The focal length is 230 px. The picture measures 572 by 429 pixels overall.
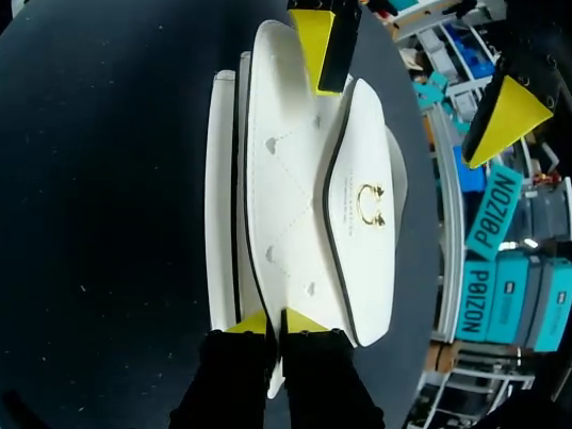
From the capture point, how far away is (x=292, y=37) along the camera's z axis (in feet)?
0.357

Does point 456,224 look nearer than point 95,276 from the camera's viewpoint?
No

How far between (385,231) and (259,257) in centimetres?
10.1

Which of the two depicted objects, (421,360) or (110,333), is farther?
(421,360)

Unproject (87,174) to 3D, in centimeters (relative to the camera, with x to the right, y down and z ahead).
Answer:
(-10.5, -2.3, 8.4)

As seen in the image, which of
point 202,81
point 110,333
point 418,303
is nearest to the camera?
point 110,333

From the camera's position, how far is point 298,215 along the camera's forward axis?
0.112m

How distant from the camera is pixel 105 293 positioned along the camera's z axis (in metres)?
0.085

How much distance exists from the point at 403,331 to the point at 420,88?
222.6 cm

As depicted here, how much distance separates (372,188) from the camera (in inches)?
5.74

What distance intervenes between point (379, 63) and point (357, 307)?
1.301ft

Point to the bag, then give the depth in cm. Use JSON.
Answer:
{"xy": [292, 172], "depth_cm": 11.0}

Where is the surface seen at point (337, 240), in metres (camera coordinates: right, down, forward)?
(0.028, 0.014, 0.122)

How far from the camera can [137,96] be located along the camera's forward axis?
10.2 cm

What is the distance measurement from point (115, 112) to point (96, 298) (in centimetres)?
10.6

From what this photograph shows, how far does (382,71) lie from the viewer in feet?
1.016

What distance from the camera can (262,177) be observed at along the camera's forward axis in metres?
0.097

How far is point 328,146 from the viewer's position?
129 millimetres
